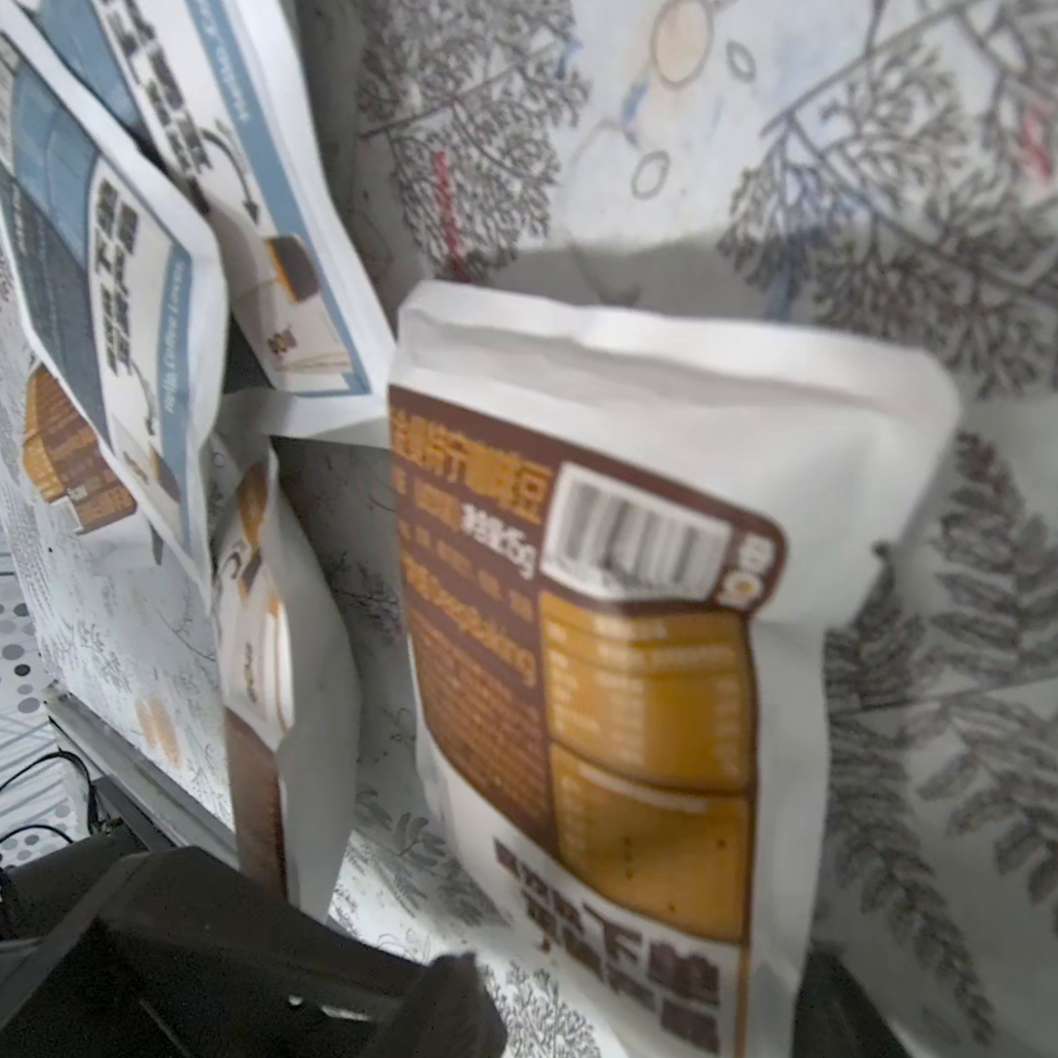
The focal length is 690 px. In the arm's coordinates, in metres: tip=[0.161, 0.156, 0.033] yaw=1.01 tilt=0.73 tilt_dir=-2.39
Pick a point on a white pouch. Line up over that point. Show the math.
White pouch: at (112, 250)
Going straight down, the gripper lands at: (735, 896)
Gap right in the image ~ -0.140 m
Gap up in the image ~ 0.100 m
Image right, in the arm's axes = (cos(yaw), sin(yaw)) = (cos(1.01), sin(1.01)) = (0.532, 0.847)
Image up, in the arm's axes = (-sin(yaw), cos(yaw)) = (-0.847, 0.532)
Move = gap right * image right + gap up * image up = -0.140 * (0.532, 0.847) + 0.100 * (-0.847, 0.532) = (-0.159, -0.065) m
Goal = tip + move = (0.161, 0.156) + (-0.159, -0.065) = (0.002, 0.091) m
Length of the move = sqrt((-0.159)**2 + (-0.065)**2) = 0.172 m
Lined up to begin with (within 0.02 m)? 0.172 >= 0.02, so no
